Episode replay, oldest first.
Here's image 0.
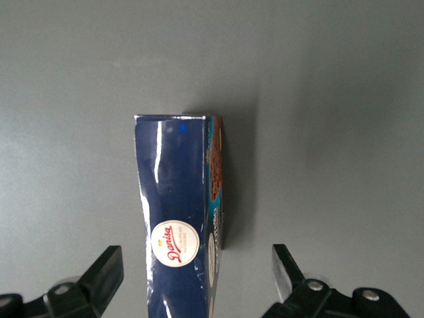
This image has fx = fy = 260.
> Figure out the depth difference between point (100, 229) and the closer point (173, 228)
15.3 cm
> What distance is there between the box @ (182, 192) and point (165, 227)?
2.2 cm
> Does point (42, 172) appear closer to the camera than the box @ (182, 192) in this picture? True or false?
false
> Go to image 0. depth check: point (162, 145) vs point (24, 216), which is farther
point (24, 216)
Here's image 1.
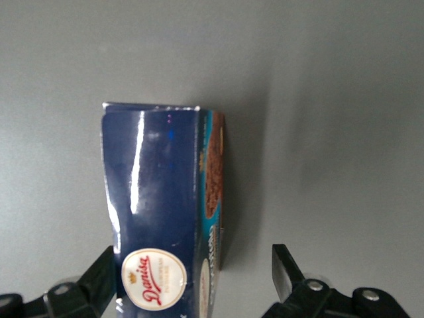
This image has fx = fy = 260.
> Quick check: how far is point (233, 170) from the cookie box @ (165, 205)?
12.0 cm
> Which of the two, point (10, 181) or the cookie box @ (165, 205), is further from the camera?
point (10, 181)
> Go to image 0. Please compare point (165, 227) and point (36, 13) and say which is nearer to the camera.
point (165, 227)
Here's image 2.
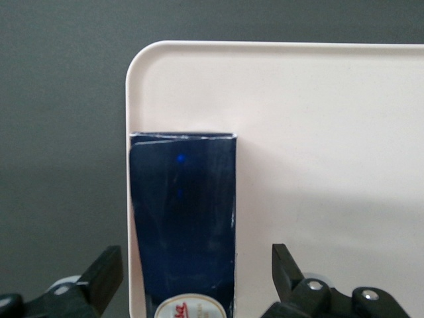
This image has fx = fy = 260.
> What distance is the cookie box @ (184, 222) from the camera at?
16.5 cm
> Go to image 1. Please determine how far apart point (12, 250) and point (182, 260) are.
25.5 cm
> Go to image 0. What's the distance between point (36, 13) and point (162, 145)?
23.5 cm
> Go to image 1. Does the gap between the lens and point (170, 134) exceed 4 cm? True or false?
true
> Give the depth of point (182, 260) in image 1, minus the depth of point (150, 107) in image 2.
-10.7 cm
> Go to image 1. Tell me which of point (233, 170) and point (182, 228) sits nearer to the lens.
point (182, 228)
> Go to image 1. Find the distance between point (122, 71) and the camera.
21.5 cm
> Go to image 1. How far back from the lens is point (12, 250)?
26.5 cm
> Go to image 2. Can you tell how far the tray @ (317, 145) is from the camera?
21.3 cm
